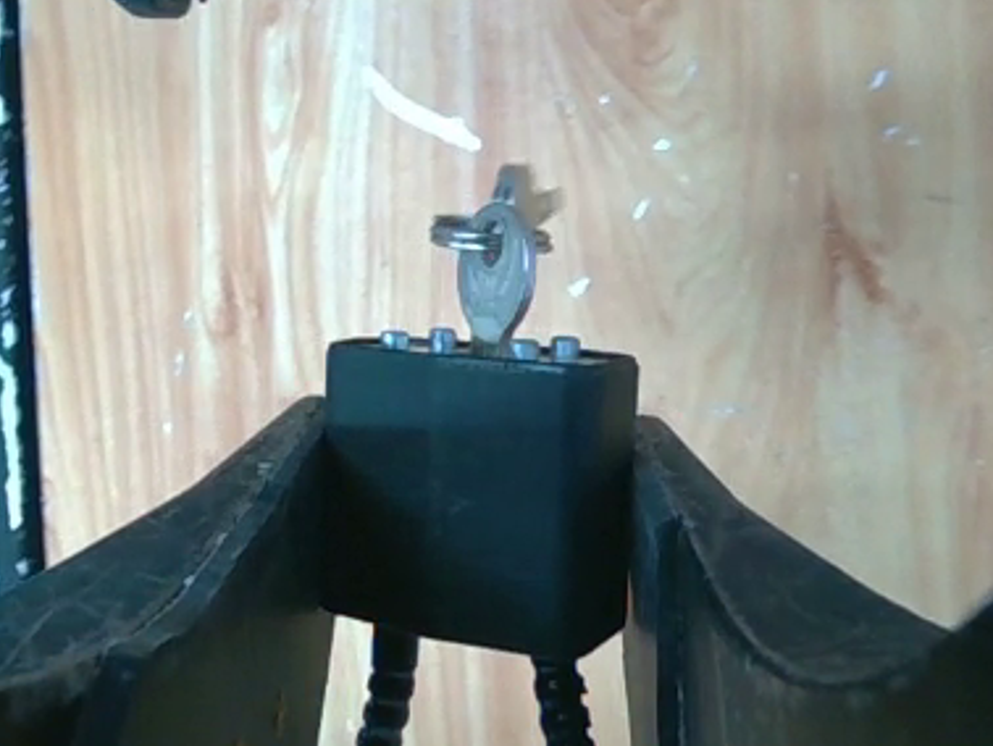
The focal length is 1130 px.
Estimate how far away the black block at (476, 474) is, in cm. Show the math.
Real size ≈ 3.0 cm
Edge pixels: (468, 642), (483, 359)
Size in pixels = √((483 − 468)² + (642 − 359)²) = 283 px
Depth = focal length × real size / size in pixels = 1130 × 3.0 / 283 = 12.0 cm
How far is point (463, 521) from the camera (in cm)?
11.7
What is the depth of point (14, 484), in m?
0.295
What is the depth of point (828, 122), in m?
0.228
